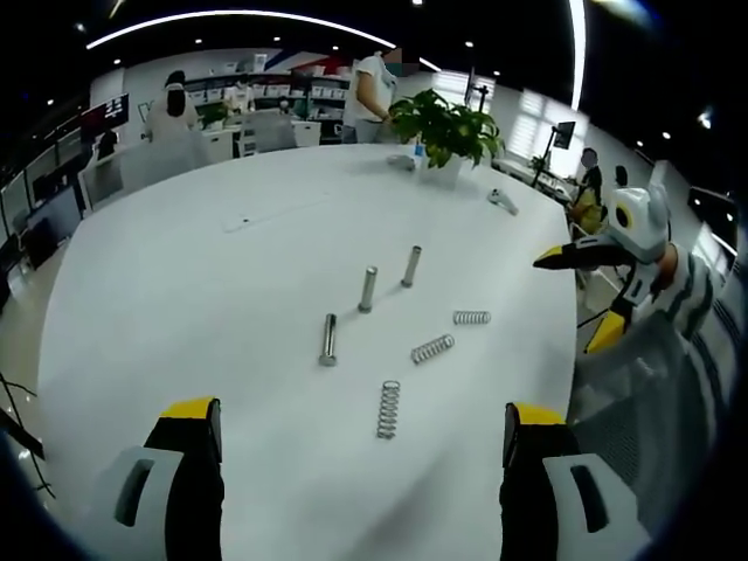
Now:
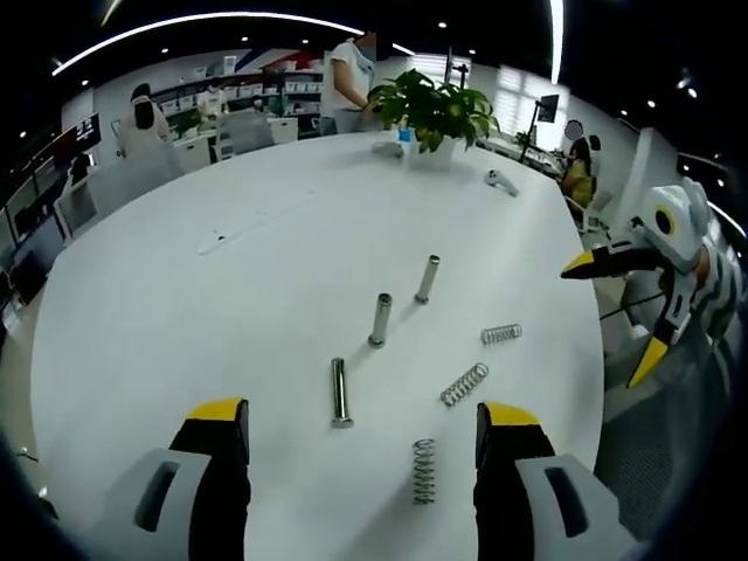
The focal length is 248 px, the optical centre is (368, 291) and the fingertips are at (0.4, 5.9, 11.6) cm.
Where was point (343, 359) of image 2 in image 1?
[335, 315]
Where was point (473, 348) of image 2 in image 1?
[445, 325]
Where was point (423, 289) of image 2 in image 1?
[408, 274]
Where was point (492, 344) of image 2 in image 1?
[462, 324]
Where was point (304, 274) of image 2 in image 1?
[313, 255]
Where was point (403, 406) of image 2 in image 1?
[379, 356]
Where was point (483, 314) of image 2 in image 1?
[457, 302]
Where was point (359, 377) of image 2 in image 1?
[346, 332]
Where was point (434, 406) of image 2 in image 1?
[405, 361]
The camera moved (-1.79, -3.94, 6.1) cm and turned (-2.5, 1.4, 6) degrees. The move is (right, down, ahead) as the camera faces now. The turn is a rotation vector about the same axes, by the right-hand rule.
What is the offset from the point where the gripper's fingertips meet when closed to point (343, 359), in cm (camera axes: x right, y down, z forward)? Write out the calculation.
Same point in image 1: (335, 315)
Lens distortion: small
With the camera's turn undone = (335, 315) rotated by (2.5, -1.4, -6) degrees = (331, 308)
Parallax in y = 308 - 359 = -51 px
Pixels from centre = 308 - 291 = 17 px
Depth = (focal length * move down - pixels from centre * move ahead) / parallax = (248 * (-3.94) - 17 * 6.1) / (-51) = (-977.12 - 103.7) / (-51) = -1080.82 / (-51) = 21.2 cm
Right of the camera ≈ -2.2 cm
Down from the camera ≈ 6.0 cm
Offset = (right, down, depth) - fingertips = (-2.2, 6.0, 21.2) - (0.4, 5.9, 11.6) = (-2.6, 0.1, 9.6) cm
Between the fingers? no
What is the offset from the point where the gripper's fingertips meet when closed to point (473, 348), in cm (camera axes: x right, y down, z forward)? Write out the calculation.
Same point in image 1: (445, 325)
Lens distortion: too large to triangulate
Estimated depth ≈ 23.2 cm
Right of the camera ≈ 10.8 cm
Down from the camera ≈ 5.8 cm
Offset = (right, down, depth) - fingertips = (10.8, 5.8, 23.2) - (0.4, 5.9, 11.6) = (10.4, -0.1, 11.6) cm
Between the fingers? no
